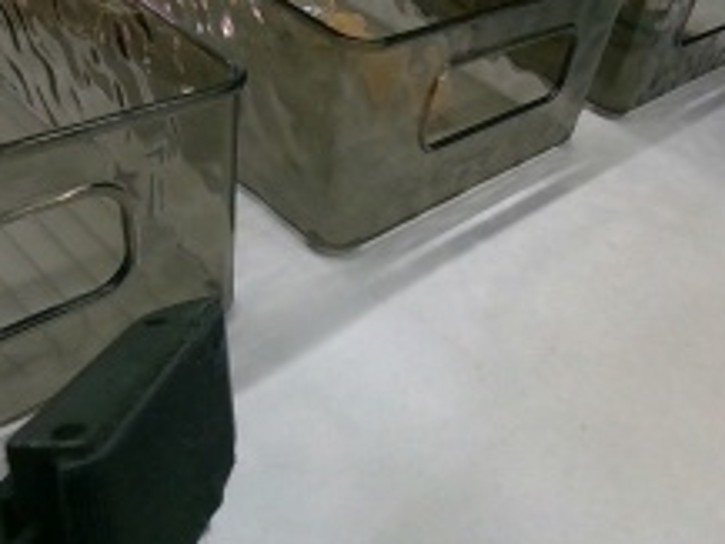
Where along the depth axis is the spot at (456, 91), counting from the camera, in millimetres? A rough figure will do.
About 342 millimetres
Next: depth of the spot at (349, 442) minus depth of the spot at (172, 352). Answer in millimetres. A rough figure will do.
About 110 millimetres
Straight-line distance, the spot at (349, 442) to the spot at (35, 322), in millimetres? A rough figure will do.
About 81 millimetres
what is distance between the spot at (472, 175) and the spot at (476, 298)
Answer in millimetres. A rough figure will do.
About 60 millimetres
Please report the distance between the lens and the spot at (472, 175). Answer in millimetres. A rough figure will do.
About 278 millimetres
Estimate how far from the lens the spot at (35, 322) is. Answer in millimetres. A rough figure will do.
About 169 millimetres
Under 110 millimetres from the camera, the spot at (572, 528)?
No
